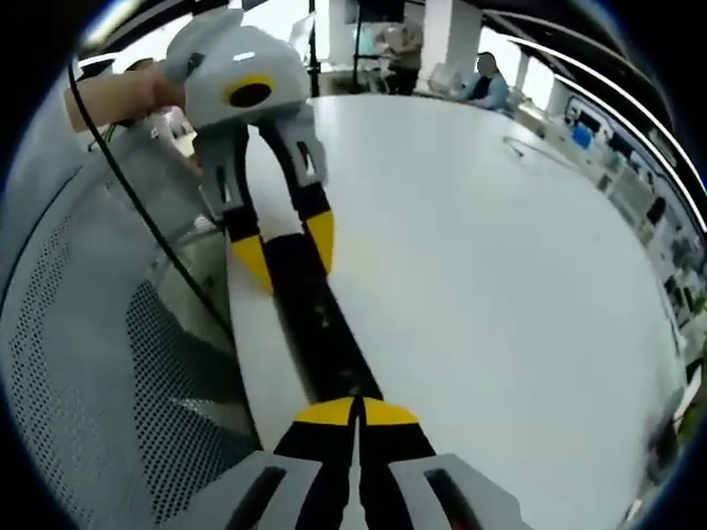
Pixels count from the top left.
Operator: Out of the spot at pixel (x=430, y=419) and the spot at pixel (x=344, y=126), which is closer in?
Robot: The spot at pixel (x=430, y=419) is in front.
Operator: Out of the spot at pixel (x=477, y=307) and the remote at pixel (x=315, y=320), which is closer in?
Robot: The remote at pixel (x=315, y=320) is in front.
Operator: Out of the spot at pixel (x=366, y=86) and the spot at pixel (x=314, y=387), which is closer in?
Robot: The spot at pixel (x=314, y=387) is in front.
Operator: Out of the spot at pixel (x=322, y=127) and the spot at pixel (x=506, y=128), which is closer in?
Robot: The spot at pixel (x=322, y=127) is in front.
